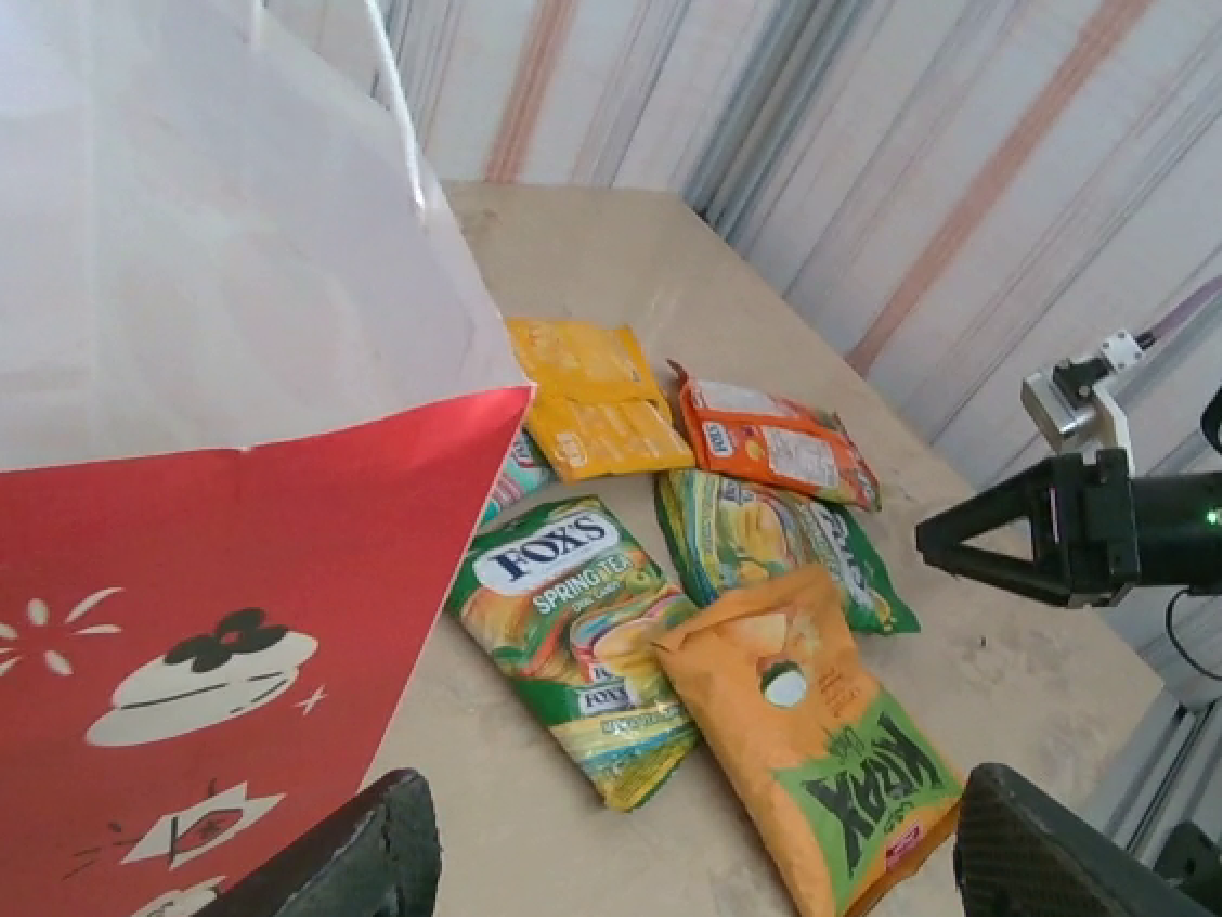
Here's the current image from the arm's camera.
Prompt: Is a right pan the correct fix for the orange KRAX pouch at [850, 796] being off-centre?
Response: yes

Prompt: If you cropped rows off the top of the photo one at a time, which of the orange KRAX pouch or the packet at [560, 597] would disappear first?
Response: the packet

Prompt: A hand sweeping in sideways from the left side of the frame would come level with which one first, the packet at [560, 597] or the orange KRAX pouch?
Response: the packet

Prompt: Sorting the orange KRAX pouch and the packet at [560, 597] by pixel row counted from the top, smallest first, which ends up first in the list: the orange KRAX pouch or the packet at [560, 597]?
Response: the packet

